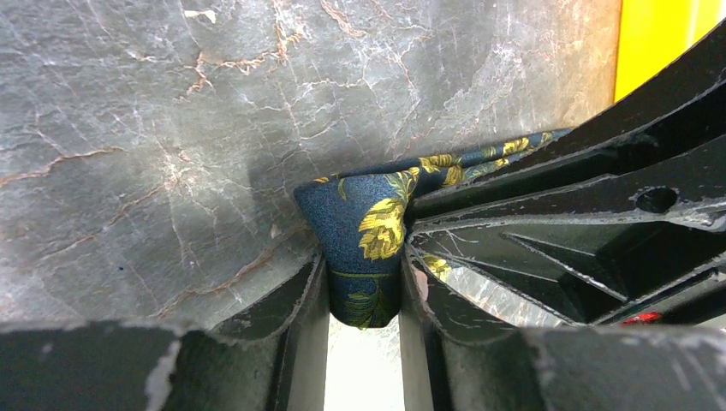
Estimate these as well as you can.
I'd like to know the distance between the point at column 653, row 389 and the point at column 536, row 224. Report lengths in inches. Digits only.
4.1
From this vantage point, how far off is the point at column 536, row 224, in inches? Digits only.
5.1
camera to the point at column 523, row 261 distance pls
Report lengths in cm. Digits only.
14.4
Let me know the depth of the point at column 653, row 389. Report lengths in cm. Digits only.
3.0
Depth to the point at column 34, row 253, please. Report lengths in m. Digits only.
0.093
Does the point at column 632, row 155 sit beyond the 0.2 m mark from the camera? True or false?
false
